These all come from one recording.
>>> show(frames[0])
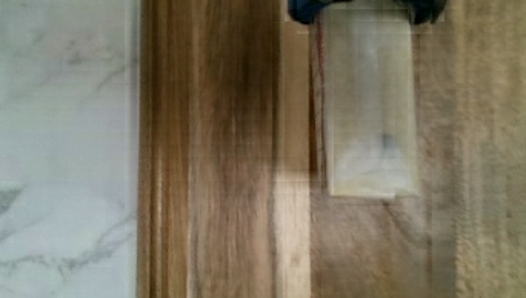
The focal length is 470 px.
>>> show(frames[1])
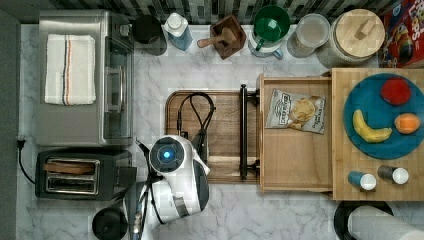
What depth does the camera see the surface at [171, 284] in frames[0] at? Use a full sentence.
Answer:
From the lens, the surface at [171, 284] in frames[0] is about 24.9cm away.
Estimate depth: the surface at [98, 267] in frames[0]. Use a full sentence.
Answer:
From the look of it, the surface at [98, 267] in frames[0] is 26.7cm from the camera.
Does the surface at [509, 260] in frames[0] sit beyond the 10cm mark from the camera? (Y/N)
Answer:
Y
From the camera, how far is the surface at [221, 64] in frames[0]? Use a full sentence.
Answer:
From the look of it, the surface at [221, 64] in frames[0] is 25.1cm from the camera.
